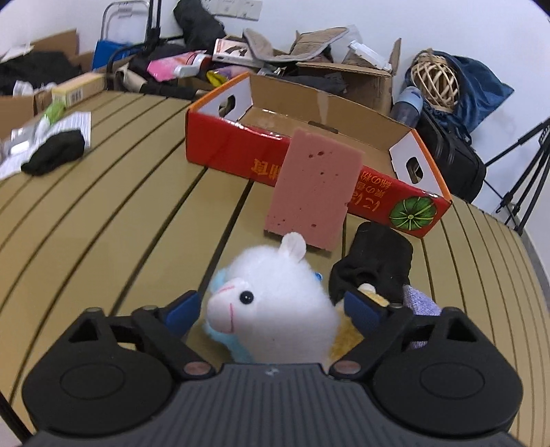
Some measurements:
Operator: How distant is the white plush toy at pixel column 275, row 309 from the surface at column 128, row 190? (in cm) Round it. Write numbers in words.
Robot: twenty-four centimetres
Operator: How distant is the surface at column 252, row 108 from the surface at column 262, row 259? (in cm) Round it. Write numbers in words.
Robot: forty-two centimetres
Operator: How distant is the surface at column 277, row 386 from the surface at column 203, row 253? (in cm) Round it. Write numbers in words.
Robot: nineteen centimetres
